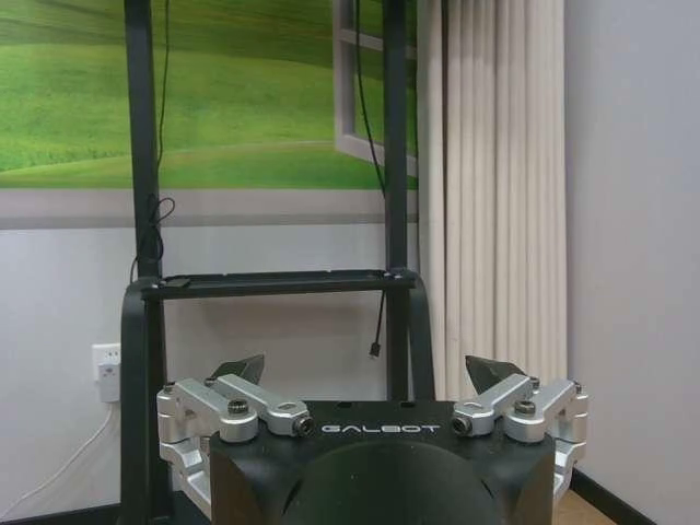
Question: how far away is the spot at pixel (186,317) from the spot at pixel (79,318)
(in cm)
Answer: 22.0 cm

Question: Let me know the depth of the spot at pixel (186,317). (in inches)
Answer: 38.4 in

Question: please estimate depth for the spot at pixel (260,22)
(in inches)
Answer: 38.0 in

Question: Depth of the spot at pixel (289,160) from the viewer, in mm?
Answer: 1005 mm

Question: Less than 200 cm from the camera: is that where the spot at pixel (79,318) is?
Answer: yes

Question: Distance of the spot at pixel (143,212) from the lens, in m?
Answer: 0.823 m

